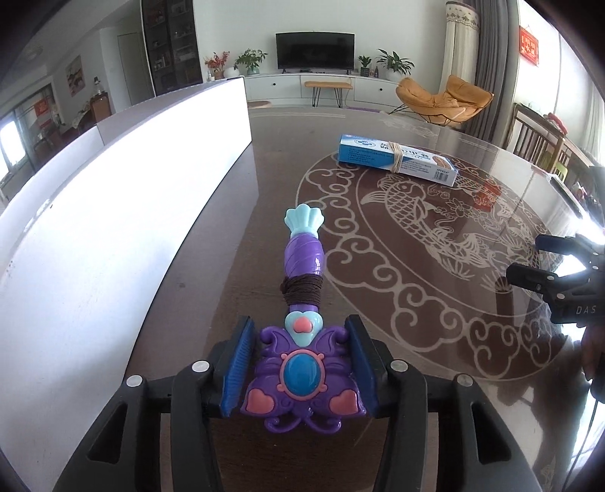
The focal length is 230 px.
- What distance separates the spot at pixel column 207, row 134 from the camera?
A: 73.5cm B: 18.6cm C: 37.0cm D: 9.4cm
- B: 18.6cm
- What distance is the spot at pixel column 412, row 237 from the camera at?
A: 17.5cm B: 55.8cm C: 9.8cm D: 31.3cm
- A: 17.5cm
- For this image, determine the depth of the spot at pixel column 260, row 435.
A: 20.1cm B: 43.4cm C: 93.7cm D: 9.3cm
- D: 9.3cm
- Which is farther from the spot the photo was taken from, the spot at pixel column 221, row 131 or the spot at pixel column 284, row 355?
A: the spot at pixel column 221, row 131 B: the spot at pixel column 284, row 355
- A: the spot at pixel column 221, row 131
